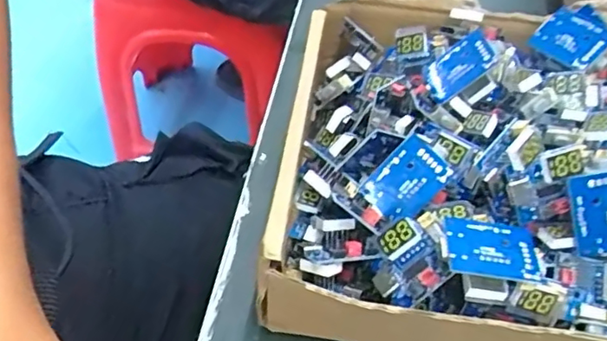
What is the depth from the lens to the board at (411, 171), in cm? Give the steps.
Edges: (437, 154), (378, 214)
Actual size across the line of sight ~ 2.9 cm
Size in the image = sqrt((437 - 378)**2 + (214 - 154)**2) = 84 px
Focal length ~ 580 px
Depth = focal length * actual size / size in the image = 580 * 2.9 / 84 = 20.0 cm
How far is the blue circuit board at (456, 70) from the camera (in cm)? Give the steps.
Edges: (429, 90), (489, 43)
Actual size across the line of sight ~ 3.0 cm
Size in the image = sqrt((489 - 429)**2 + (90 - 43)**2) = 76 px
Depth = focal length * actual size / size in the image = 580 * 3.0 / 76 = 22.9 cm
